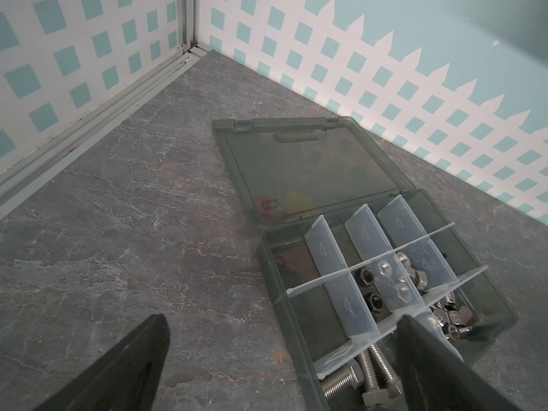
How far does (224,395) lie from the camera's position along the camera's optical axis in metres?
0.212

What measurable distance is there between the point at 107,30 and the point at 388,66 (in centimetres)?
49.1

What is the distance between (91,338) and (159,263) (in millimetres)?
75

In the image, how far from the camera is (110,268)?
235 millimetres

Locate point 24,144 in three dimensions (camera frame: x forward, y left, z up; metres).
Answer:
(0.303, 0.324, 0.075)

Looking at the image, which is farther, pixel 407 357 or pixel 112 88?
pixel 112 88

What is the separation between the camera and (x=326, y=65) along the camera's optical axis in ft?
1.571

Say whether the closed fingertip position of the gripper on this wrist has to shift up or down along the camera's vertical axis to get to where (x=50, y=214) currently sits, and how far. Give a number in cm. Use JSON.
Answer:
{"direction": "up", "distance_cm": 3.9}

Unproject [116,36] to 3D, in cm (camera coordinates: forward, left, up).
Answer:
(36.1, 24.9, 25.1)

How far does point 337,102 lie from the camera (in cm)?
52.5

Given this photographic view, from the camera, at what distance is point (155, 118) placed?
13.62 inches

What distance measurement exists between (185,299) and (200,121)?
25.5 cm

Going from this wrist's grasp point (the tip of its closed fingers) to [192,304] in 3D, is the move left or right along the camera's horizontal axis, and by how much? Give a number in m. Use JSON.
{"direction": "left", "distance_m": 0.084}

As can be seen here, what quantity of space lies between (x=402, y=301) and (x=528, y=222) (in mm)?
494

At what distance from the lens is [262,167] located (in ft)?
1.172

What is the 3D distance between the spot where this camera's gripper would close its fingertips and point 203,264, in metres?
0.185

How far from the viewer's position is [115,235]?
25.0 centimetres

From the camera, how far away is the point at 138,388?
82mm

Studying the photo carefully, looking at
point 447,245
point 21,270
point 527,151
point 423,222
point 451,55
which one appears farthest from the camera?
point 527,151

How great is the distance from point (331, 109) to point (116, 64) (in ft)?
1.414

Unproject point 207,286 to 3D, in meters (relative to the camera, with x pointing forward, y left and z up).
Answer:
(0.252, 0.071, -0.081)

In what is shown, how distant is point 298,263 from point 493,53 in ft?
1.587

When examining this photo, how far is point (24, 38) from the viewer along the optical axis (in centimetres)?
25.7

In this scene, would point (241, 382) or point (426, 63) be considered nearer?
point (241, 382)

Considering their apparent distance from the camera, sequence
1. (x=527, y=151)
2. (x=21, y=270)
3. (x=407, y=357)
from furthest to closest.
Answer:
(x=527, y=151)
(x=21, y=270)
(x=407, y=357)

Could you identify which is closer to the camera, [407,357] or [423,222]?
[407,357]

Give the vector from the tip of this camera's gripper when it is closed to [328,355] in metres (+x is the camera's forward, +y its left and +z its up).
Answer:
(0.148, -0.056, -0.098)
